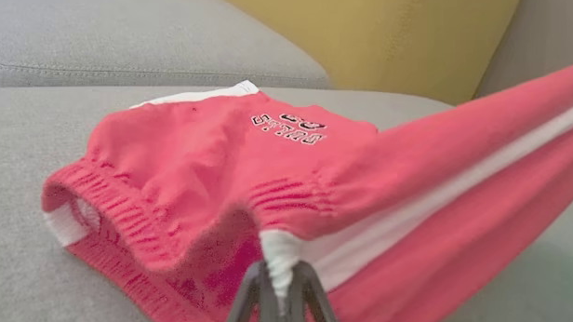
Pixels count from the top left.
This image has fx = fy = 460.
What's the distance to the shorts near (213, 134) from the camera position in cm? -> 27.0
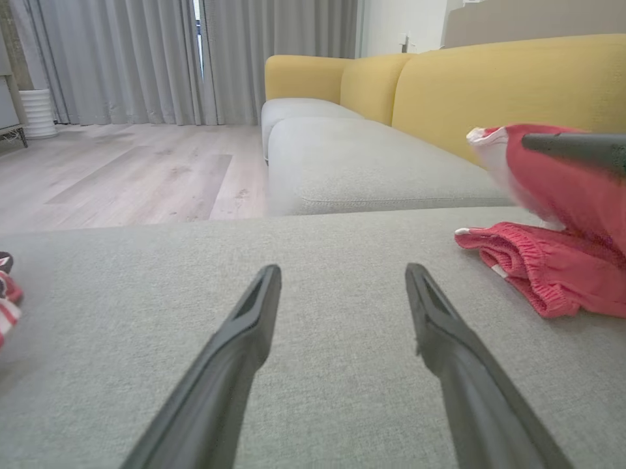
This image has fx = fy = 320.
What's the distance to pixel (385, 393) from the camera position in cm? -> 18.3
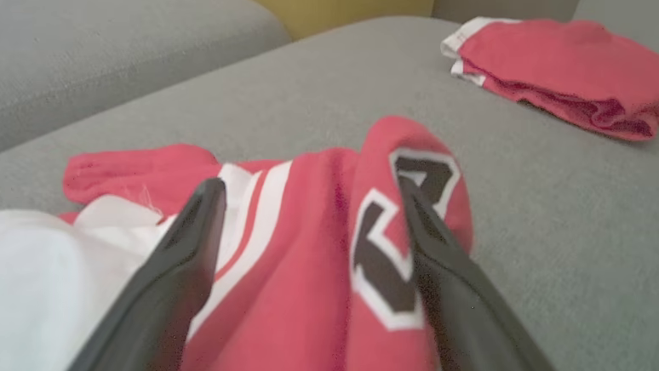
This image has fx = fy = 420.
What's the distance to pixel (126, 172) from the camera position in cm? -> 19.5
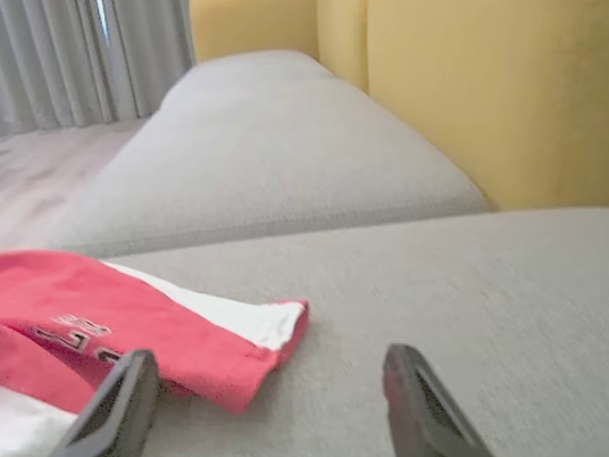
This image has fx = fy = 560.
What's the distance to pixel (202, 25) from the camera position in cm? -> 276.9
